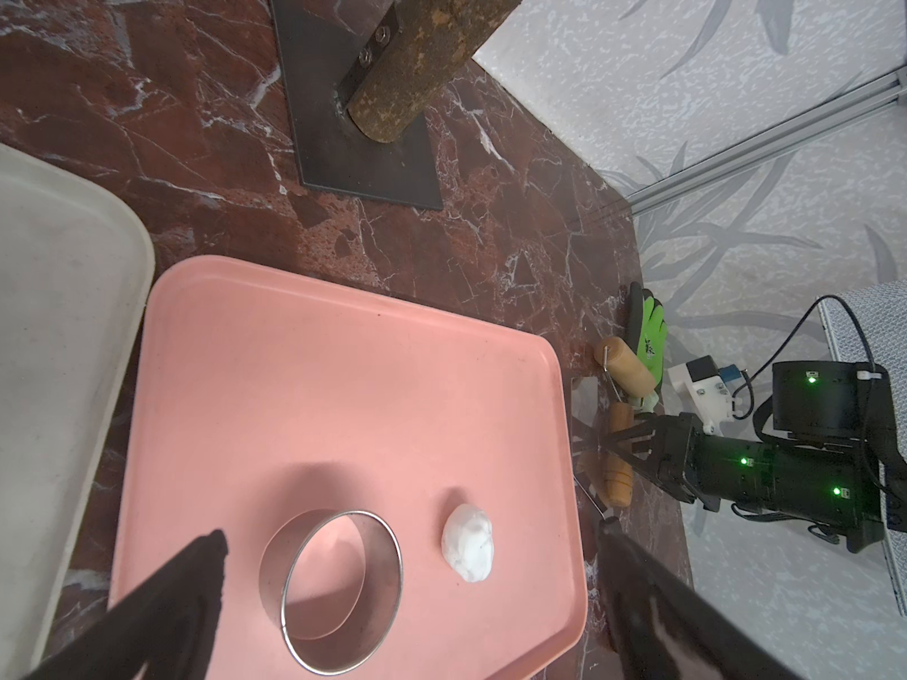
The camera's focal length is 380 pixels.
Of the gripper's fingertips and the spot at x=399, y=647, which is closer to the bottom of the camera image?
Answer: the spot at x=399, y=647
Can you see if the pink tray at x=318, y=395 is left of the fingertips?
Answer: yep
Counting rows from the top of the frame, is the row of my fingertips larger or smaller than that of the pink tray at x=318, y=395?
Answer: larger
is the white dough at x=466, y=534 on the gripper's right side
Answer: yep
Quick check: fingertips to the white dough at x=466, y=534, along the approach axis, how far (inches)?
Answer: 4.6 inches
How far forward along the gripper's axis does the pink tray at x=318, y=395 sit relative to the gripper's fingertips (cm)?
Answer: 13.9 centimeters
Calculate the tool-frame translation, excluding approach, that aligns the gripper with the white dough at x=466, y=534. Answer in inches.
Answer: right 1.6 inches, then down 5.8 inches
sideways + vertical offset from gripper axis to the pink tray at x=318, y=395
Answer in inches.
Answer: left 2.2 inches, then down 2.0 inches
